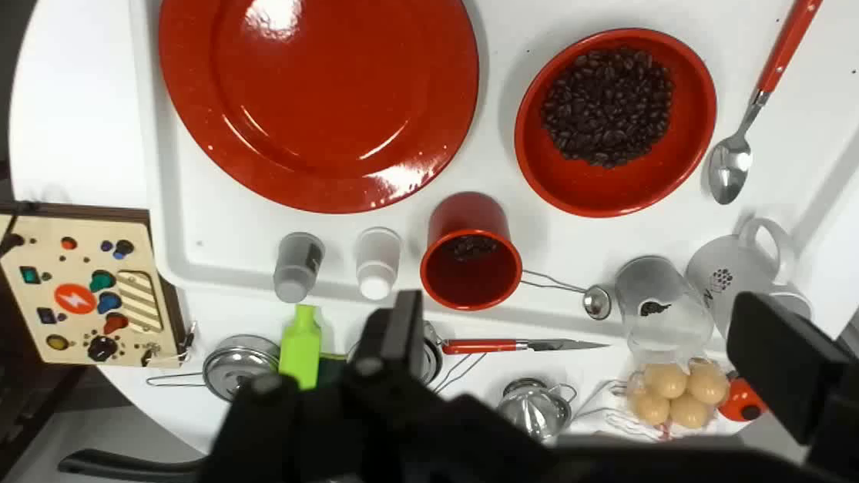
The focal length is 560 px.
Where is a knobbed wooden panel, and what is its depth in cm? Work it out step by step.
Location: (74, 293)
Edge pixels: (11, 288), (170, 288)
Size in pixels = 170 - 11 = 159 px
Physical size ~ 14.7 cm
Depth = focal length * physical size / size in pixels = 560 * 14.7 / 159 = 51.8 cm
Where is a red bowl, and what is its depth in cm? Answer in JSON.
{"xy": [643, 185], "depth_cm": 52.5}
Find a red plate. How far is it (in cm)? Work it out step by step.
Location: (317, 85)
Edge pixels: (168, 91), (478, 91)
Size in pixels = 478 - 168 = 310 px
Physical size ~ 25.2 cm
Depth = focal length * physical size / size in pixels = 560 * 25.2 / 310 = 45.5 cm
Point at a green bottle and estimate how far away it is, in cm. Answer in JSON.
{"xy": [303, 347], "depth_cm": 60.6}
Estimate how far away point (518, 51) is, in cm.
48.3
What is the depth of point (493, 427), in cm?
9.1
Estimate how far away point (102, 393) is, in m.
1.531
